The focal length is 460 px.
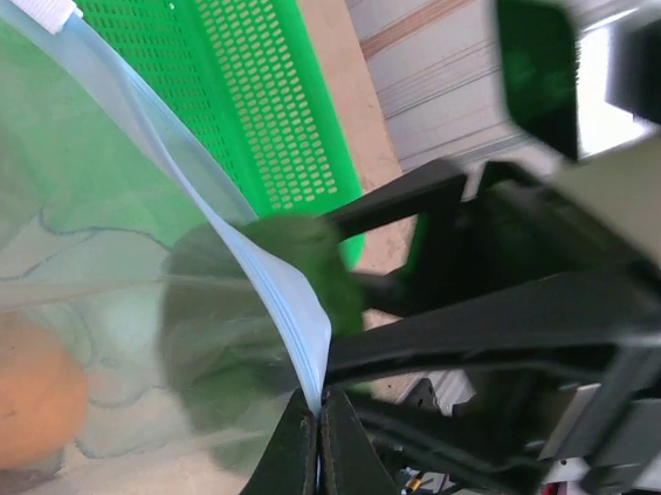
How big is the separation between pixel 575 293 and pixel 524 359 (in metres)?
0.02

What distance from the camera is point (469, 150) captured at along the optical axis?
28.58 inches

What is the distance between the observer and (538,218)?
140 mm

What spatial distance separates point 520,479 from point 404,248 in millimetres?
548

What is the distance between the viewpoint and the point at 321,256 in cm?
13.6

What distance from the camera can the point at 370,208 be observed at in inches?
5.98

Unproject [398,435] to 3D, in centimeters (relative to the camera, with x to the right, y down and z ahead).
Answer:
(1.8, 5.0, 12.1)

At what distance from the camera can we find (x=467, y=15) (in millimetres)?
671

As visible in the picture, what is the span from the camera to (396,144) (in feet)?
2.58

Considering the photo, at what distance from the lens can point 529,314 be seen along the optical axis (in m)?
0.11

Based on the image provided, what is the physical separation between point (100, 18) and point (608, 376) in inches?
15.83

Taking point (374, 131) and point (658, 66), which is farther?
point (374, 131)

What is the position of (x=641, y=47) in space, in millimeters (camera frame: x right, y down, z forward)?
(66, -43, 100)

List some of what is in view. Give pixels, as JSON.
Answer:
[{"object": "pepper", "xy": [269, 328]}, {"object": "white zipper slider", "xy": [43, 1]}]

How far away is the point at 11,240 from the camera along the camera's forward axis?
9.45 inches

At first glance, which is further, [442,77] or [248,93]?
[442,77]

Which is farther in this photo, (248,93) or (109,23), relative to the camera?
(248,93)

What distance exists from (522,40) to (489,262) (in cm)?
7.2
